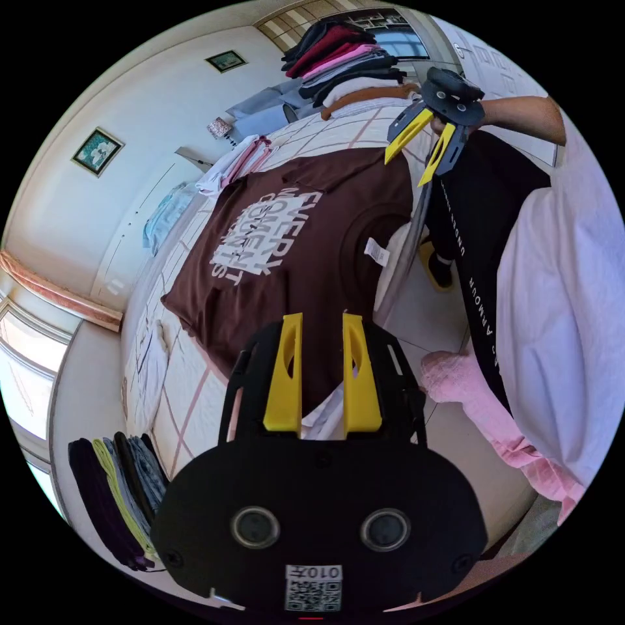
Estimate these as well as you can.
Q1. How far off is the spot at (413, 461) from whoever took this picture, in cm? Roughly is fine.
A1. about 4 cm

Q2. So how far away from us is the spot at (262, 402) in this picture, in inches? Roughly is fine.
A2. about 3 in

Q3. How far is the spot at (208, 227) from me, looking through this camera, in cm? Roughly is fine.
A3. about 55 cm

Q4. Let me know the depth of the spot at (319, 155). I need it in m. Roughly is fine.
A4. about 0.34 m

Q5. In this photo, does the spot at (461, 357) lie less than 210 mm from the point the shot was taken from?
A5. no

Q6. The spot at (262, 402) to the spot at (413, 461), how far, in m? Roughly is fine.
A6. about 0.06 m

